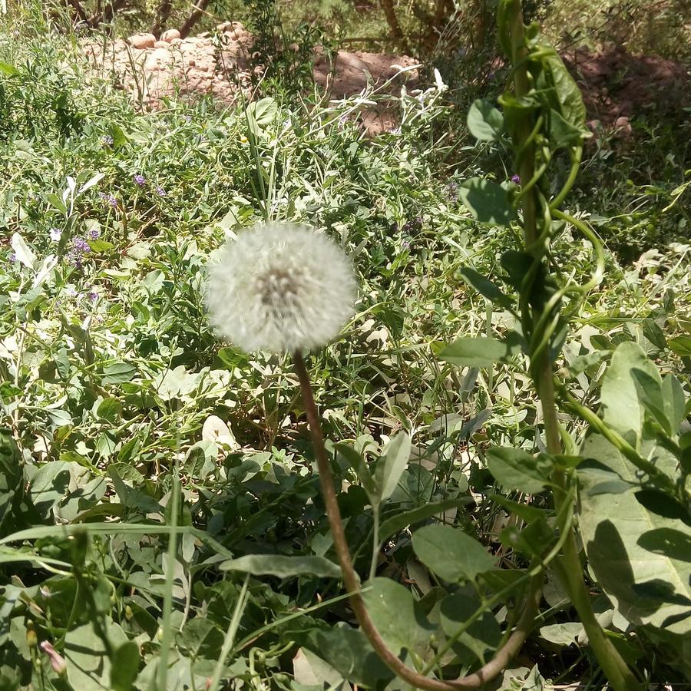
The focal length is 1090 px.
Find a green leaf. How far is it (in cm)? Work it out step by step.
Pixel: (283, 565)
Endpoints: (222, 563), (340, 570)
Apparent size = √((340 − 222)² + (570 − 563)²) = 118 px
Physical size ≈ 3.5 cm
Distance from the camera = focal length × physical size / apparent size = 1090 × 3.5 / 118 = 32.3 cm
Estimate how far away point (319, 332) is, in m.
0.344
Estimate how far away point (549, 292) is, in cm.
34.0
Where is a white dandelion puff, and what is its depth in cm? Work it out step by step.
Pixel: (281, 289)
Endpoints: (206, 295), (355, 283)
Apparent size = √((355 − 206)² + (295 − 283)²) = 149 px
Physical size ≈ 4.8 cm
Distance from the camera = focal length × physical size / apparent size = 1090 × 4.8 / 149 = 35.1 cm
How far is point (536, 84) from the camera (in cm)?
32.7
